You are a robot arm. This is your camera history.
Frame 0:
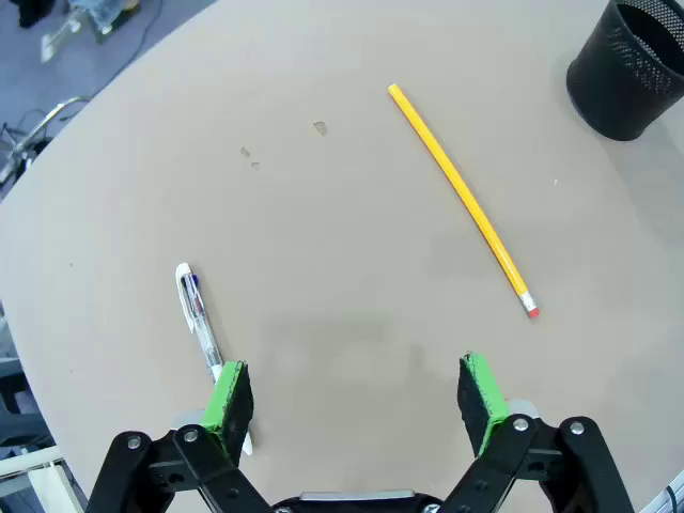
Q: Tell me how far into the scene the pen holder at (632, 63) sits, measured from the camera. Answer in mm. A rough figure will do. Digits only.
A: 160
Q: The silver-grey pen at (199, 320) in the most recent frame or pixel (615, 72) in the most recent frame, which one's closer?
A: pixel (615, 72) in the most recent frame
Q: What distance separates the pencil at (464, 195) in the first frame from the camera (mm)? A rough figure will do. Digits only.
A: 242
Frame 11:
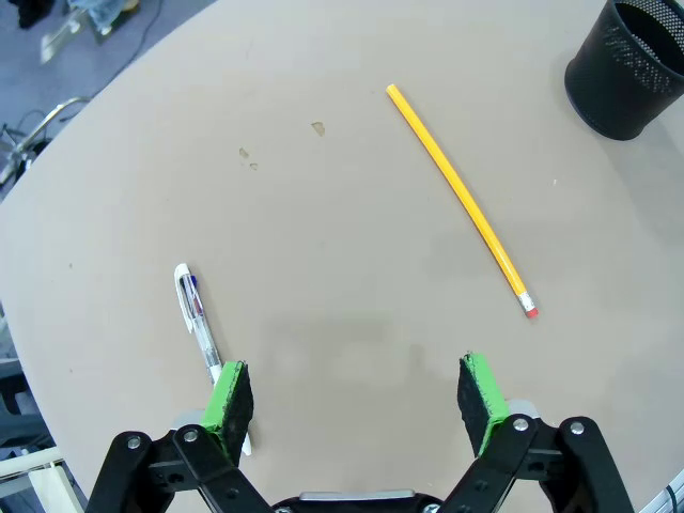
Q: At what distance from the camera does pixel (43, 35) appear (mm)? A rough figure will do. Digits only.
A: 1537
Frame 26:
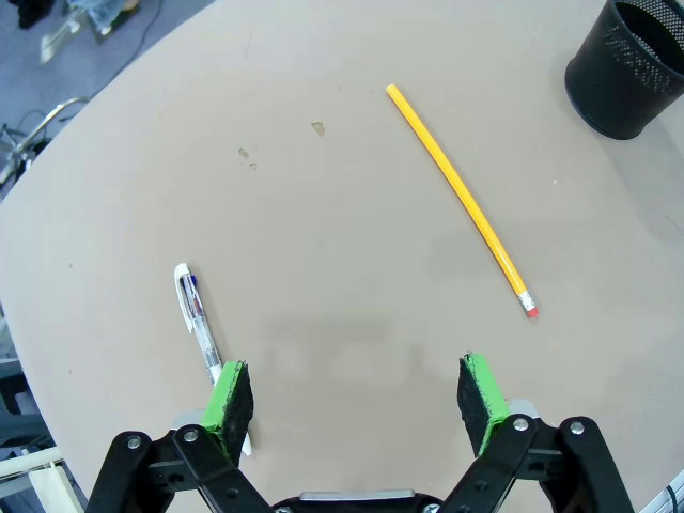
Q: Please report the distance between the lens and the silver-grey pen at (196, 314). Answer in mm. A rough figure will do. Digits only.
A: 261
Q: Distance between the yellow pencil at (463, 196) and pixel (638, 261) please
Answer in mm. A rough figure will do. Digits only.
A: 143
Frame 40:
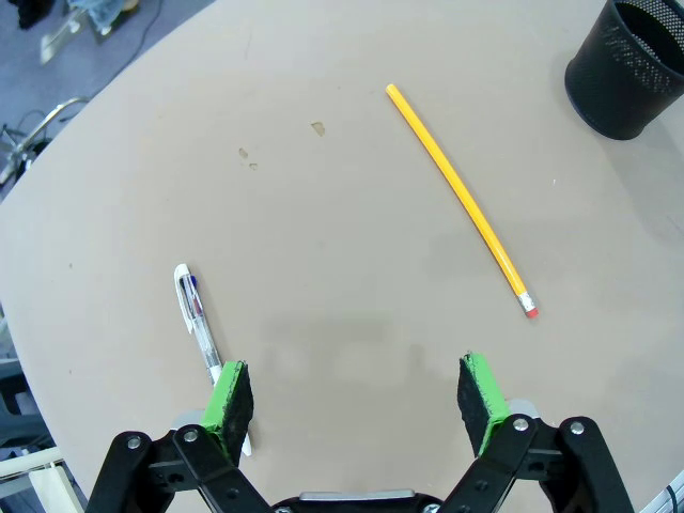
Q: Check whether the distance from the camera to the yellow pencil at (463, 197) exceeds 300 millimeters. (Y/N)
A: N.
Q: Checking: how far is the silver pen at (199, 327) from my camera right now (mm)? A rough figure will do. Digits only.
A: 259
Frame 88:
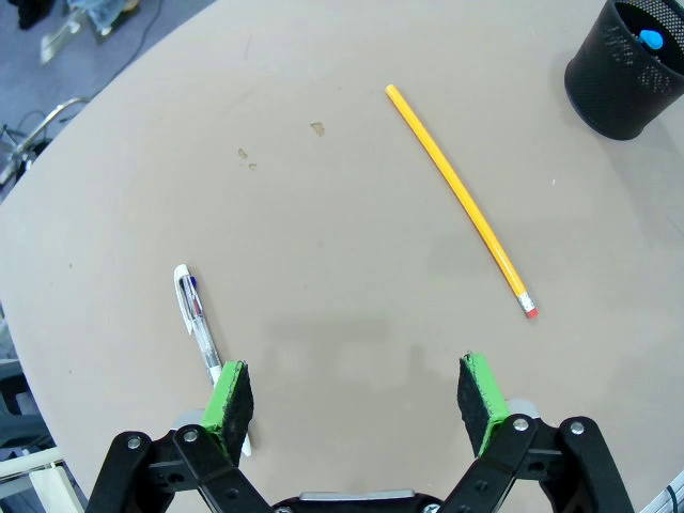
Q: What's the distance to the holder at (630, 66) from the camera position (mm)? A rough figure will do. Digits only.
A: 162
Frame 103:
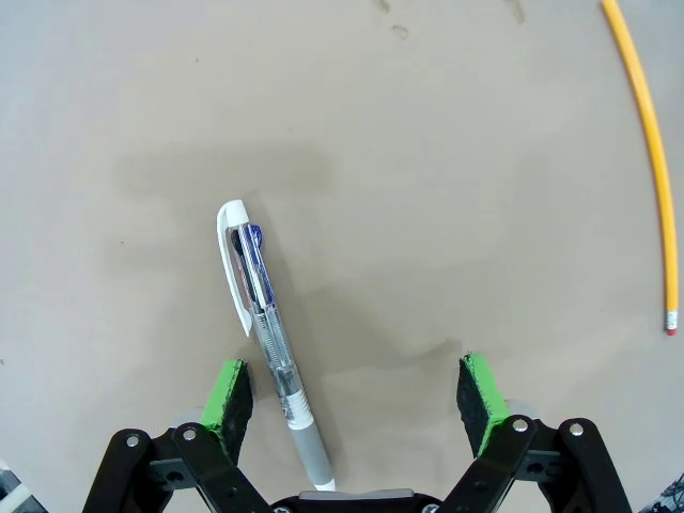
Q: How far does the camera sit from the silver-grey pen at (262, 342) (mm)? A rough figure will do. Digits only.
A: 142
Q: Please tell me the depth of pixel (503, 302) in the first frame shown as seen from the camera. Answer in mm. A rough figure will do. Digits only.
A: 235
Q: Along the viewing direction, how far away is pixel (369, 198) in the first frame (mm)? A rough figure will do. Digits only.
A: 255
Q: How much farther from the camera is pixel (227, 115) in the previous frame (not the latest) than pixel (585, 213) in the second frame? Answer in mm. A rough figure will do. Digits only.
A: 47
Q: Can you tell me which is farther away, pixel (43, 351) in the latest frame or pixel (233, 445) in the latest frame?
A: pixel (43, 351) in the latest frame
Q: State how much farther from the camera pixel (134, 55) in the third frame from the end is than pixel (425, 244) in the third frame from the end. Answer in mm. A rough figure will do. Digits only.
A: 1126
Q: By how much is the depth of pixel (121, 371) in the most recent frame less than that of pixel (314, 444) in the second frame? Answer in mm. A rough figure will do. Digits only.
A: 95
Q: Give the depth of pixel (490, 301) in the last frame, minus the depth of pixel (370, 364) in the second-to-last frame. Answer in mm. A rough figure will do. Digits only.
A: -90
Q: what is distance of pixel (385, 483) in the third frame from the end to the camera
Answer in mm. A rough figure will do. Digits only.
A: 231
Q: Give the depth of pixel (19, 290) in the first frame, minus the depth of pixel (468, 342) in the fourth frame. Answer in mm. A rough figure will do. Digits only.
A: 61
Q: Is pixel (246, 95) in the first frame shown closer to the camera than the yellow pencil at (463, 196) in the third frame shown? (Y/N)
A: N.
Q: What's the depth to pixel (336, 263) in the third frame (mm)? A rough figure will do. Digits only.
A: 253
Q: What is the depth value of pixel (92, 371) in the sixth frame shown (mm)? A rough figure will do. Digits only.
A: 145
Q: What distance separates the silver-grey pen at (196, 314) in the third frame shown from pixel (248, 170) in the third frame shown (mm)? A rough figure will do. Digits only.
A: 110
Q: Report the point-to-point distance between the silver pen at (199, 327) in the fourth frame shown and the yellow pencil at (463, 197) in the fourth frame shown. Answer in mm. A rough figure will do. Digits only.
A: 201
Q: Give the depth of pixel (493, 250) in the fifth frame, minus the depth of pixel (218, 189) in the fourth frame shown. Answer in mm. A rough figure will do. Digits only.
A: -37
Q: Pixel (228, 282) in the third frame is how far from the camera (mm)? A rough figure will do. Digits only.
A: 262
